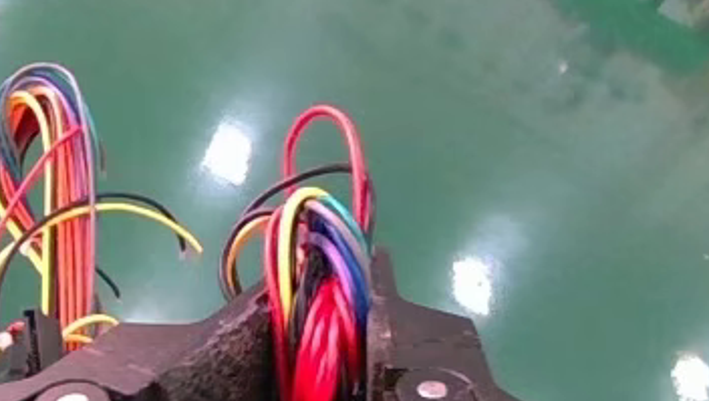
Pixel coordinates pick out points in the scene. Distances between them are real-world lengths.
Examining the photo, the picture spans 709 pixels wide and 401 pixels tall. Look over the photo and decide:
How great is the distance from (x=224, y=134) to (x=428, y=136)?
65.3cm

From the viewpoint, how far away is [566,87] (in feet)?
10.138

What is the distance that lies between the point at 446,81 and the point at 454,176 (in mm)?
443

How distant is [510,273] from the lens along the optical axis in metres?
2.199

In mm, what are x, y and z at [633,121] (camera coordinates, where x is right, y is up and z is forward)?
(951, 265, 3156)

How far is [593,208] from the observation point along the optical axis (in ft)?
8.566

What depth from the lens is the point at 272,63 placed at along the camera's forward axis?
2345 millimetres

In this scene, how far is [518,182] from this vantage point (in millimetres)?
2524

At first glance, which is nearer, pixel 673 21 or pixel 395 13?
pixel 395 13

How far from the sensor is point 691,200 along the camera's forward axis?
2951 mm

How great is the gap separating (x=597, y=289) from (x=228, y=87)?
1078 millimetres

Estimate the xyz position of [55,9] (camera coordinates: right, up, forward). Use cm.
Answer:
(-71.5, 45.5, 206.9)

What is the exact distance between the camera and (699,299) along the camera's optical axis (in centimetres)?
254.5

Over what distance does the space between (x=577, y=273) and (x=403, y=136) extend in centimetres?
57.8

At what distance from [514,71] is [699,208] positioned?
29.11 inches

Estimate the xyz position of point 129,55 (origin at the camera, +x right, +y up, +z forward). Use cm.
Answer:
(-53.9, 34.5, 208.1)

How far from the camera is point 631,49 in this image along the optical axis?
3644 mm

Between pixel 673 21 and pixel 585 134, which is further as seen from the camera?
pixel 673 21

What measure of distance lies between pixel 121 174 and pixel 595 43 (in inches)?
89.49

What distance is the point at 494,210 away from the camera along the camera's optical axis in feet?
7.764
